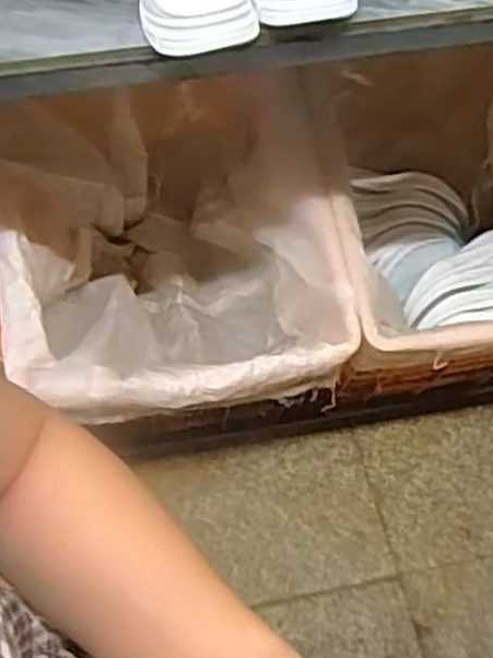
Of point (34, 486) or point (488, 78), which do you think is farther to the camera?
point (488, 78)

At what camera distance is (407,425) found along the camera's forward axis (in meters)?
1.568

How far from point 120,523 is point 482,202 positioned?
1.290 metres

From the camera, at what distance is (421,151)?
5.025 ft

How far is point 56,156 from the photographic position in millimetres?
1183

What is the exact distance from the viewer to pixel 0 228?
1054 mm

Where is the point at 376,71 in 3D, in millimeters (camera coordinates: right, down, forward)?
(239, -472, 1494)

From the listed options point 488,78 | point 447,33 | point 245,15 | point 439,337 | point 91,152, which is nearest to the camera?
point 245,15

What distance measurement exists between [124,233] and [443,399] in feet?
2.206

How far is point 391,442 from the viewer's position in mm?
1552

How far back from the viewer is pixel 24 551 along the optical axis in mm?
366

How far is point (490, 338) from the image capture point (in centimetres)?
109.6

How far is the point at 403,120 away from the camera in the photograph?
1511 millimetres

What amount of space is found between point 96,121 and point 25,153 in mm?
216

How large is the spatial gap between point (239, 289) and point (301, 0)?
79.3 cm

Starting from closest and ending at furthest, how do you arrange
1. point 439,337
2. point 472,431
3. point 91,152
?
point 439,337
point 91,152
point 472,431

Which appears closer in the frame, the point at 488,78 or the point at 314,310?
the point at 314,310

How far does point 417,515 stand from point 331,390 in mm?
413

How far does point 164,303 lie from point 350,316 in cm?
44.2

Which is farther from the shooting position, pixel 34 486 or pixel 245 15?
pixel 245 15

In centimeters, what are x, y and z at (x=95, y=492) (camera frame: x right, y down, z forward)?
(-7.2, 7.8, 37.6)

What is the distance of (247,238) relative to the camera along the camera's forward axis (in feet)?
4.768

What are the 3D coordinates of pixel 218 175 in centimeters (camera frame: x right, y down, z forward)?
(-5.7, -30.5, 160.2)
